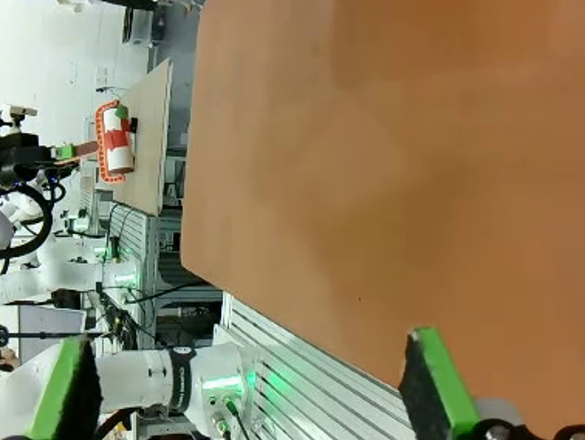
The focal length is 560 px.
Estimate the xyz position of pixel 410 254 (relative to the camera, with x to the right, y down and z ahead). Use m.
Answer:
(0.117, 0.034, 0.543)

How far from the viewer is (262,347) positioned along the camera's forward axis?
1.042 meters

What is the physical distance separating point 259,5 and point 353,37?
1.145 ft

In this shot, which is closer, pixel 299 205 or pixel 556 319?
pixel 556 319

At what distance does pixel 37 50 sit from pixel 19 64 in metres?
0.181

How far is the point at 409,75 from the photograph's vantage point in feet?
1.816

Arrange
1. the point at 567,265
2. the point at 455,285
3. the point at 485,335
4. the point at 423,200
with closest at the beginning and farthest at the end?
1. the point at 567,265
2. the point at 485,335
3. the point at 455,285
4. the point at 423,200

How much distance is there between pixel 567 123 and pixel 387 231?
0.240 metres

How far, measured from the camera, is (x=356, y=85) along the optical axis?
644 mm

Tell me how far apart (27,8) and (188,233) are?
11.533 ft

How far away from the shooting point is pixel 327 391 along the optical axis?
0.832m

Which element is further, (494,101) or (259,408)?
(259,408)

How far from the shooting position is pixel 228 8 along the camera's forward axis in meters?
1.093

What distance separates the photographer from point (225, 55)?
1.090 meters

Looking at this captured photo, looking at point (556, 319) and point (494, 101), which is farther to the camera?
point (494, 101)

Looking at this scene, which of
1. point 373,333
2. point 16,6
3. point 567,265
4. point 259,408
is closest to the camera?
point 567,265

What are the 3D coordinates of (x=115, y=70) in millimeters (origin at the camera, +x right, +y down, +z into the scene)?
(-1410, -1197, 4222)

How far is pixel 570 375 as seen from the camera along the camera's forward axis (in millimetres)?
361

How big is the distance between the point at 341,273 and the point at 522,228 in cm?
27.5

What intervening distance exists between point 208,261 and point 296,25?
501 mm

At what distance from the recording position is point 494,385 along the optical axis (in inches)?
16.81

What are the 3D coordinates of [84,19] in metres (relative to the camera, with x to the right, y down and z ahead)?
(-1.628, -1.583, 4.013)

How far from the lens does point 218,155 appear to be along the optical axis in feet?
3.545
